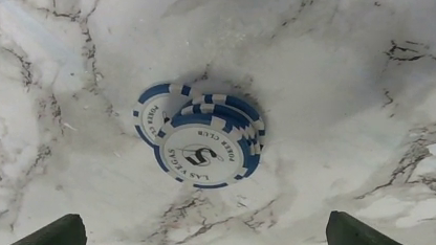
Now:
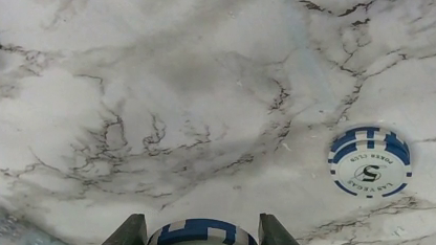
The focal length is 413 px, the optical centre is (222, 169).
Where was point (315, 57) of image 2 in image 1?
[23, 8]
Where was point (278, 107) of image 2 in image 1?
[30, 81]
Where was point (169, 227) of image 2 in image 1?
moved
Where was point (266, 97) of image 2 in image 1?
[13, 72]
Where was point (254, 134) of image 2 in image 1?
[31, 120]
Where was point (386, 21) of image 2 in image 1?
out of view
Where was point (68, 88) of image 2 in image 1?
out of view
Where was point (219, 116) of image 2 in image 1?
out of view
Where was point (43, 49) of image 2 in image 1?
out of view
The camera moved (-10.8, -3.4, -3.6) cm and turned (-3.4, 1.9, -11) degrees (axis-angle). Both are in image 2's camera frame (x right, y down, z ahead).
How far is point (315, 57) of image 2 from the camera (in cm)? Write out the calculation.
In image 1: (23, 8)
Lens distortion: small
Corrected for the turn = (23, 8) rotated by (3.4, -1.9, 11) degrees = (39, -62)
Shift in x = 39 - 315 = -276 px
Pixels from centre = 39 - 222 = -183 px
Depth = (focal length × move right - pixels from centre × move ahead) / shift = (413 × (-10.8) - (-183) × (-3.6)) / (-276) = (-4460.4 - 658.8) / (-276) = -5119.2 / (-276) = 18.5 cm
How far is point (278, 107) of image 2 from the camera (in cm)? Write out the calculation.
In image 1: (30, 81)
Lens distortion: small
Corrected for the turn = (30, 81) rotated by (3.4, -1.9, 11) degrees = (33, 16)
Shift in x = 33 - 278 = -245 px
Pixels from centre = 33 - 222 = -189 px
Depth = (focal length × move right - pixels from centre × move ahead) / shift = (413 × (-10.8) - (-189) × (-3.6)) / (-245) = (-4460.4 - 680.4) / (-245) = -5140.8 / (-245) = 21.0 cm
